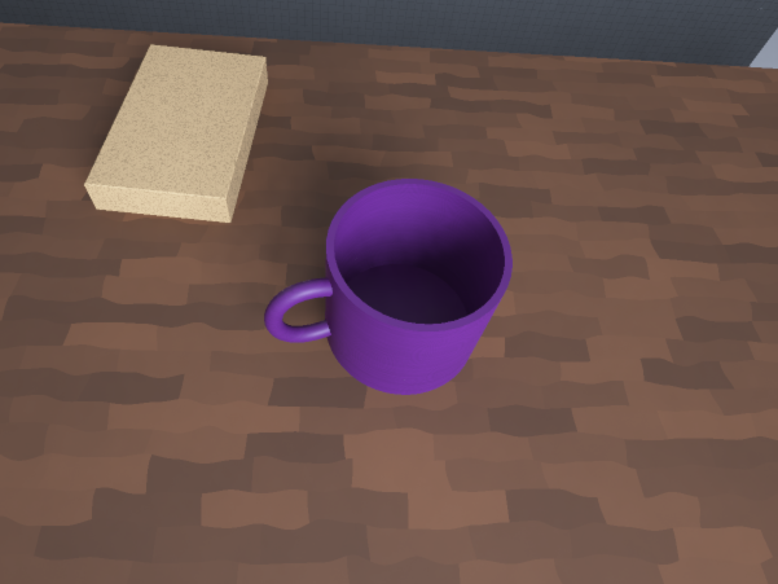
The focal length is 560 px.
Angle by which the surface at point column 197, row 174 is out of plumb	90°
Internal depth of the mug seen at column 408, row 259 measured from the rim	80 millimetres
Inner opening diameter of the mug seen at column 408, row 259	90 millimetres
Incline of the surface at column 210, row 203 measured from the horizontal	89°
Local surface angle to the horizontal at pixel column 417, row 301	0°
